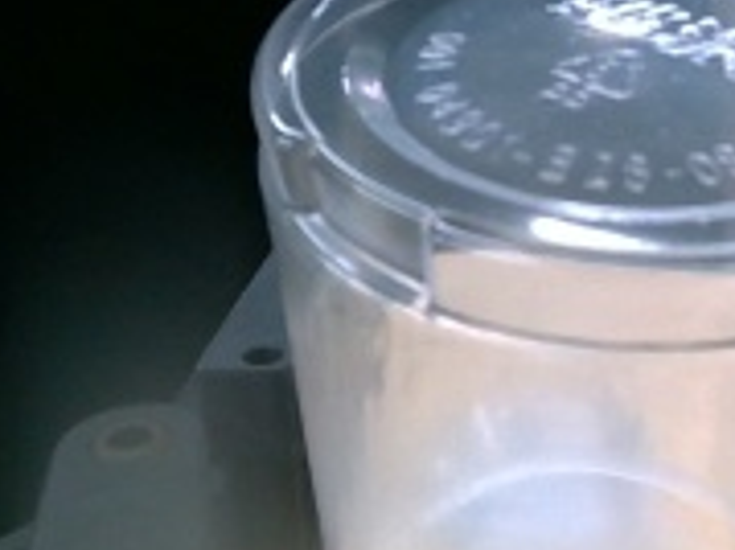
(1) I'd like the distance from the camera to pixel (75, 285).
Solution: Approx. 48.8 in
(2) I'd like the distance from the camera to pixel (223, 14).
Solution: Approx. 50.1 in
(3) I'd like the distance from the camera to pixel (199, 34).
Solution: Approx. 49.7 in
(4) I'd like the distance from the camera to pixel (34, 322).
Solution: Approx. 48.0 in
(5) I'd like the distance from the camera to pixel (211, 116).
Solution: Approx. 50.9 in
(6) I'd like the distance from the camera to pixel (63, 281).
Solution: Approx. 48.5 in
